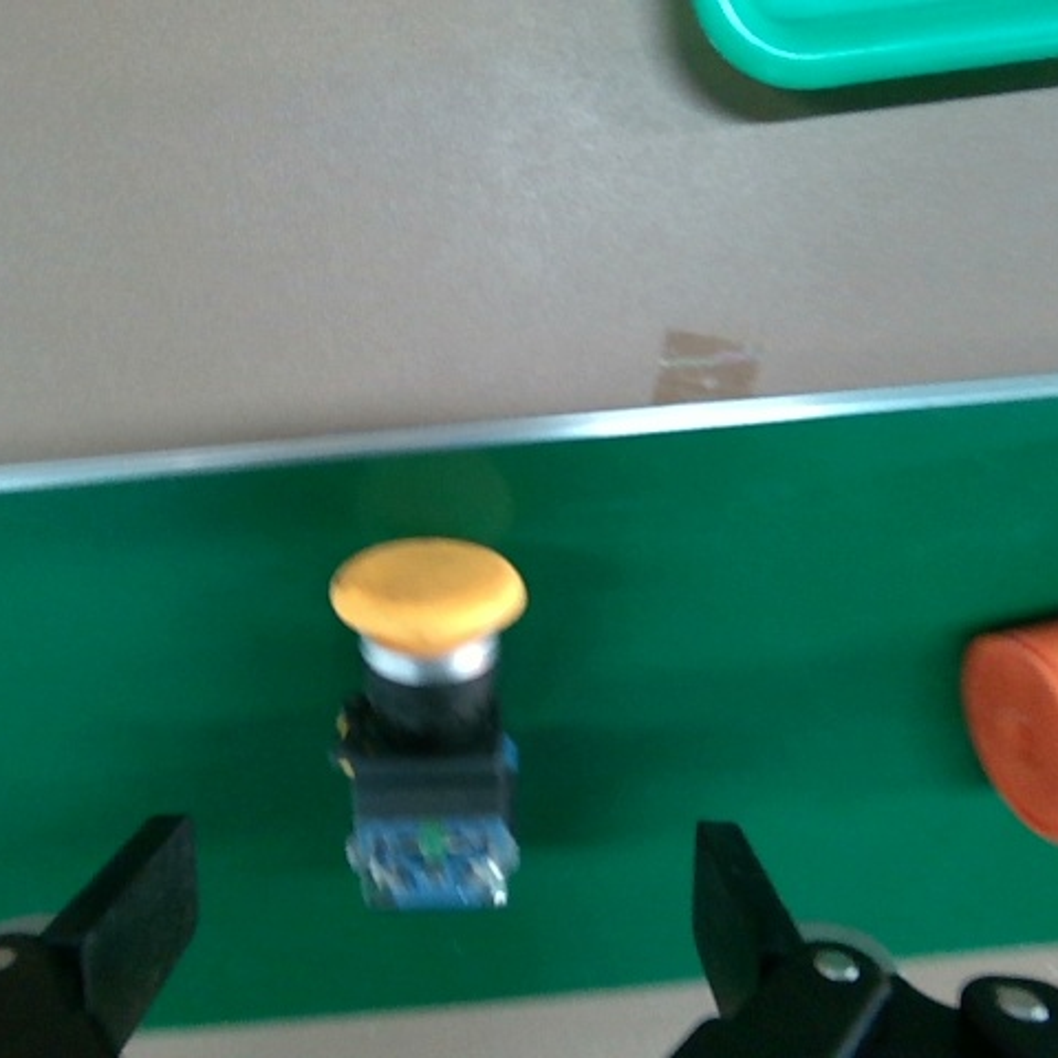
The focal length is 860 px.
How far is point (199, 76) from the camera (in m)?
0.23
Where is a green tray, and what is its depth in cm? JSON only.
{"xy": [783, 42], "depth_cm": 21.0}
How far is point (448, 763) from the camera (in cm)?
17.5
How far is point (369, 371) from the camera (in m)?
0.25
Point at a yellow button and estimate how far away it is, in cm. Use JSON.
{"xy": [426, 596], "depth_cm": 17.7}
